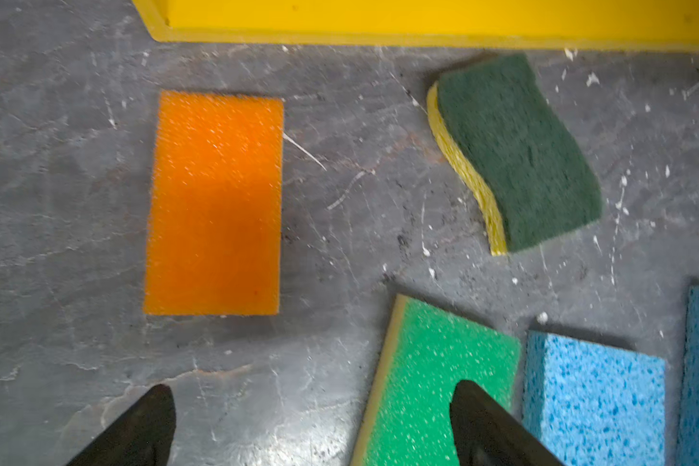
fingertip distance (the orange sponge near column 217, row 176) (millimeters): 122
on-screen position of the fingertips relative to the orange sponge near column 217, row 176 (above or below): below
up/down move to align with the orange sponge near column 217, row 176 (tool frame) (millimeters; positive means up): 31
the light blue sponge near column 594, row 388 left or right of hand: right
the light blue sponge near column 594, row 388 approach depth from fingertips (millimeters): 61
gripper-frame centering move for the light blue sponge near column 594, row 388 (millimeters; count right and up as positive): [159, -72]
